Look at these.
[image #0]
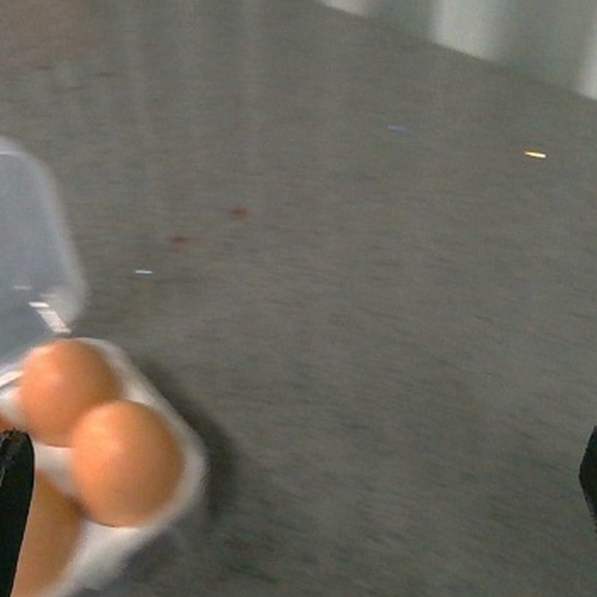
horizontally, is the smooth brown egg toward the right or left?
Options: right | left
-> left
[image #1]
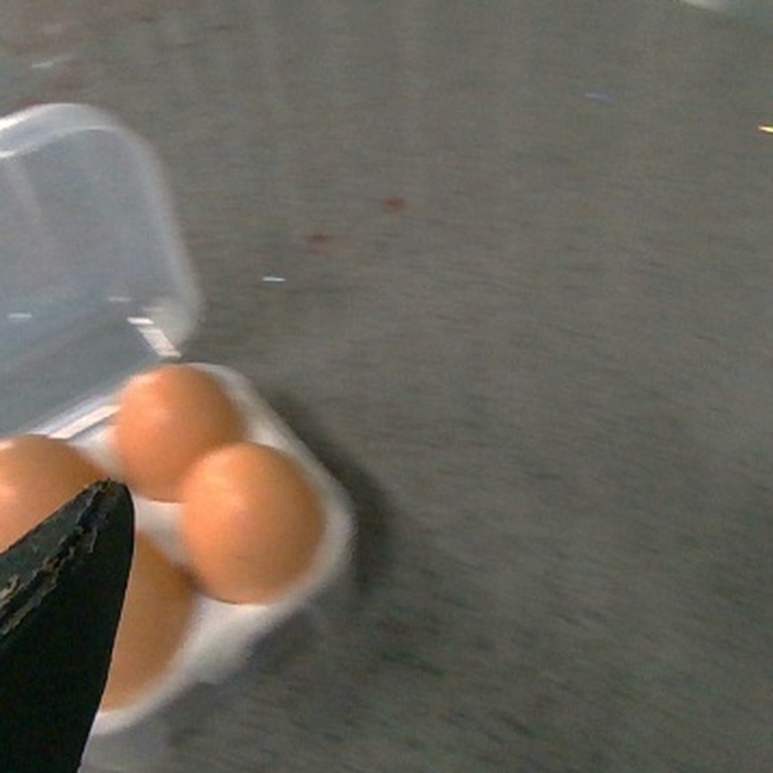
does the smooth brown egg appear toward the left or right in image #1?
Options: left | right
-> left
